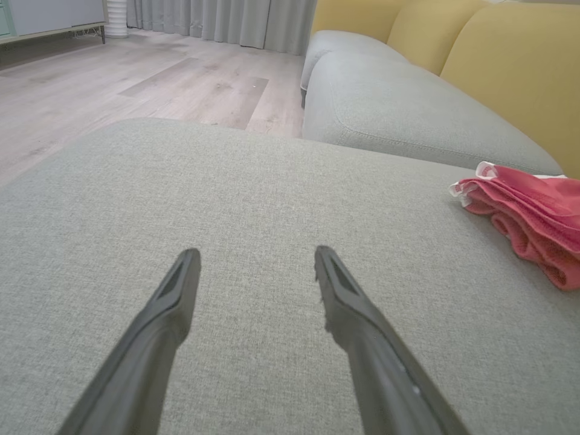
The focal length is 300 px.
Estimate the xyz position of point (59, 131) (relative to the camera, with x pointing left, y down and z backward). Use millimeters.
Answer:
(945, -359, -1111)

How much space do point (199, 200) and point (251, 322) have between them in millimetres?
137

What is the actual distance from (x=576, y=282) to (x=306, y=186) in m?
0.243

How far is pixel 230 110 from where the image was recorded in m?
1.625

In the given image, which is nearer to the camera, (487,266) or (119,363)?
(119,363)

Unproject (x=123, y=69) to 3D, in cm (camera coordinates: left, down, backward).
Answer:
(113.8, -102.4, -192.6)

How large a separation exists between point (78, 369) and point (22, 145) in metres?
1.274

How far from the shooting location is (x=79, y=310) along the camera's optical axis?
0.171 meters

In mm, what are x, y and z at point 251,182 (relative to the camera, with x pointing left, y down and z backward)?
(41, -37, -315)

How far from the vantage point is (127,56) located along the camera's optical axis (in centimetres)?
223.6

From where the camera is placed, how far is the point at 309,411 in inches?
6.24

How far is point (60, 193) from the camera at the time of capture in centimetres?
25.8

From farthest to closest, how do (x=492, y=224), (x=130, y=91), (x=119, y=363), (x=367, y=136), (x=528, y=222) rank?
(x=130, y=91) → (x=367, y=136) → (x=492, y=224) → (x=528, y=222) → (x=119, y=363)

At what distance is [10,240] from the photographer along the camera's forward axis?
205 millimetres

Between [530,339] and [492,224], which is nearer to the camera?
[530,339]

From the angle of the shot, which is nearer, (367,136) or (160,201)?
(160,201)

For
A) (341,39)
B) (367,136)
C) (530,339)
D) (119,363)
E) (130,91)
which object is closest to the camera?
(119,363)

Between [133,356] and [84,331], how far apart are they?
0.462 feet

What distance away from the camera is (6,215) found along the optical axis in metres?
0.227

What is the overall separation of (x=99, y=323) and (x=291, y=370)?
0.122m

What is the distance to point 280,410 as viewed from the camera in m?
0.156

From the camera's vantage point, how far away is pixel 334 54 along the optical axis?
4.686ft

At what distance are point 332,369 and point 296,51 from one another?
12.915 feet
